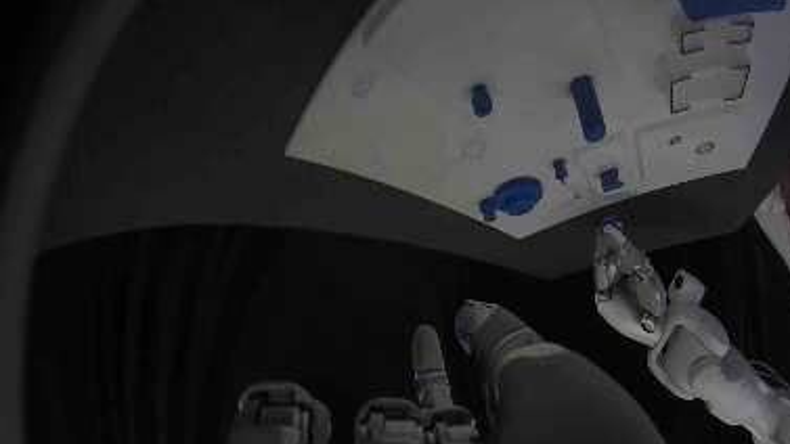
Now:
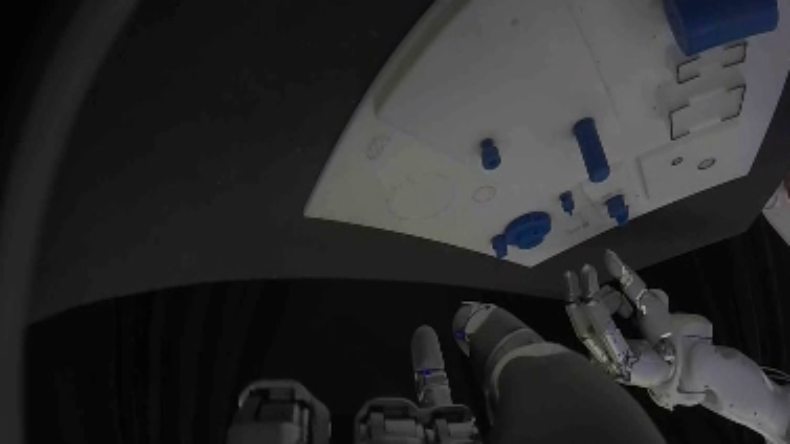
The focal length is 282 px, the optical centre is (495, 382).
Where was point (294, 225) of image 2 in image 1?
[275, 165]
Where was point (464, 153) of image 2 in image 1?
[455, 99]
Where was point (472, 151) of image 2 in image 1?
[463, 97]
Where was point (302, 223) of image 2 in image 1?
[283, 163]
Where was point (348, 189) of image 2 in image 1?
[333, 129]
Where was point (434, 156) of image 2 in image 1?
[424, 100]
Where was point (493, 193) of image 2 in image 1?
[484, 149]
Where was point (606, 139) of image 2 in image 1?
[604, 102]
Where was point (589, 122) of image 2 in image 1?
[588, 81]
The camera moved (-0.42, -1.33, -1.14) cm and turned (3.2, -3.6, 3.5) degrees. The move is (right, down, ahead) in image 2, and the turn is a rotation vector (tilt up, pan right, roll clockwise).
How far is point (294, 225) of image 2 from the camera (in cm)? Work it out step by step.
Same point in image 1: (275, 165)
Lens distortion: too large to triangulate
Depth ≈ 19.6 cm
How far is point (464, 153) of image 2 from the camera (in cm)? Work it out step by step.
Same point in image 1: (455, 99)
Lens distortion: too large to triangulate
Depth ≈ 17.3 cm
